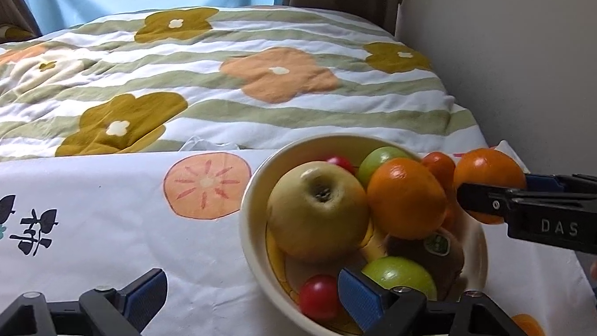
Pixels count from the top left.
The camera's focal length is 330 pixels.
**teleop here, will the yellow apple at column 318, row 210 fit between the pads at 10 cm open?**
Yes

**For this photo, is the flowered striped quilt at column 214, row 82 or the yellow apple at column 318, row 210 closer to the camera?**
The yellow apple.

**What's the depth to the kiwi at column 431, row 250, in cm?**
That's 20.2 cm.

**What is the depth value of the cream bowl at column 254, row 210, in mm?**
Roughly 239 mm from the viewpoint.

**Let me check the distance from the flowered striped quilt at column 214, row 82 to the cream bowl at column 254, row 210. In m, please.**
roughly 0.574 m

